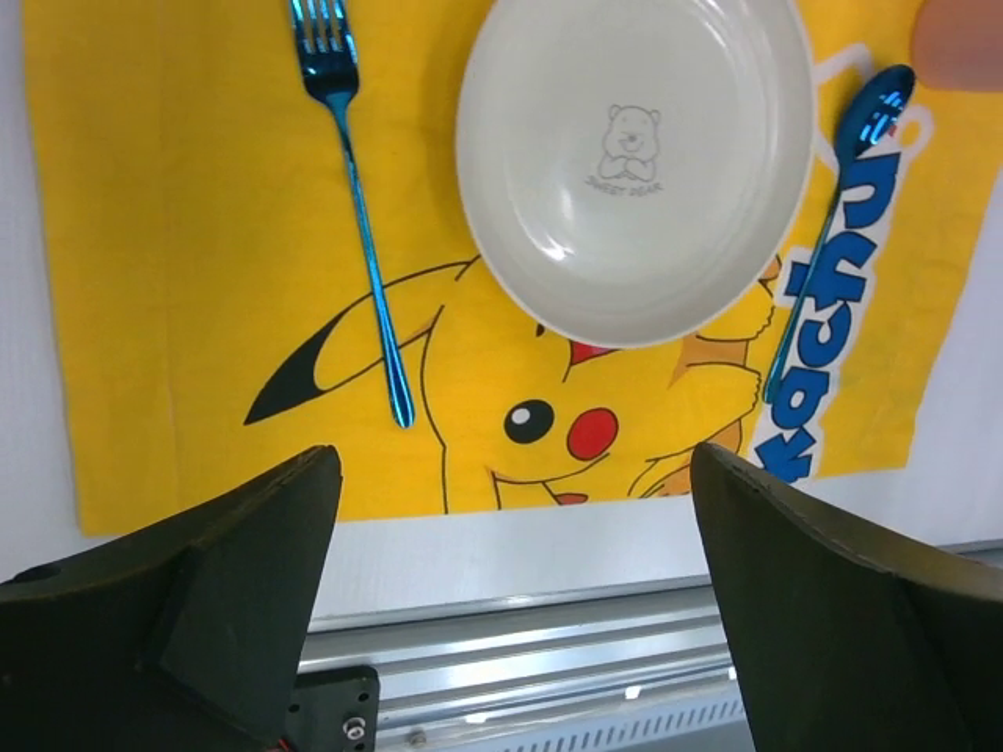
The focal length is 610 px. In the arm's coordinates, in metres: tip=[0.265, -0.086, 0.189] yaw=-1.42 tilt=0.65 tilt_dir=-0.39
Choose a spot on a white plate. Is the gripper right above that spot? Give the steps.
White plate: pixel (635, 132)
Going straight down, the gripper lands at: (390, 313)
Gap right in the image ≈ 0.130 m
Gap up in the image ≈ 0.084 m
Image right, in the arm's axes = (cos(yaw), sin(yaw)) = (cos(-1.42), sin(-1.42)) = (0.150, -0.989)
Image up, in the arm's axes = (-sin(yaw), cos(yaw)) = (0.989, 0.150)
Move = gap right × image right + gap up × image up = 0.130 × (0.150, -0.989) + 0.084 × (0.989, 0.150) = (0.103, -0.116) m
Goal = tip + move = (0.265, -0.086) + (0.103, -0.116) = (0.368, -0.202) m
Length of the move = √(0.103² + (-0.116)²) = 0.155 m
Lined up (within 0.02 m)? 0.155 ≥ 0.02, so no
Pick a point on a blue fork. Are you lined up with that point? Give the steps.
Blue fork: pixel (325, 46)
Going straight down, the gripper lands at: (390, 313)
Gap right in the image ≈ -0.021 m
Gap up in the image ≈ 0.116 m
Image right, in the arm's axes = (cos(yaw), sin(yaw)) = (cos(-1.42), sin(-1.42)) = (0.150, -0.989)
Image up, in the arm's axes = (-sin(yaw), cos(yaw)) = (0.989, 0.150)
Move = gap right × image right + gap up × image up = -0.021 × (0.150, -0.989) + 0.116 × (0.989, 0.150) = (0.112, 0.038) m
Goal = tip + move = (0.265, -0.086) + (0.112, 0.038) = (0.377, -0.048) m
Length of the move = √(0.112² + 0.038²) = 0.118 m
Lined up (within 0.02 m)? 0.118 ≥ 0.02, so no
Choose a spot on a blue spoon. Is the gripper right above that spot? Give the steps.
Blue spoon: pixel (875, 108)
Going straight down, the gripper lands at: (390, 313)
Gap right in the image ≈ 0.276 m
Gap up in the image ≈ 0.099 m
Image right, in the arm's axes = (cos(yaw), sin(yaw)) = (cos(-1.42), sin(-1.42)) = (0.150, -0.989)
Image up, in the arm's axes = (-sin(yaw), cos(yaw)) = (0.989, 0.150)
Move = gap right × image right + gap up × image up = 0.276 × (0.150, -0.989) + 0.099 × (0.989, 0.150) = (0.139, -0.258) m
Goal = tip + move = (0.265, -0.086) + (0.139, -0.258) = (0.404, -0.344) m
Length of the move = √(0.139² + (-0.258)²) = 0.293 m
Lined up (within 0.02 m)? 0.293 ≥ 0.02, so no
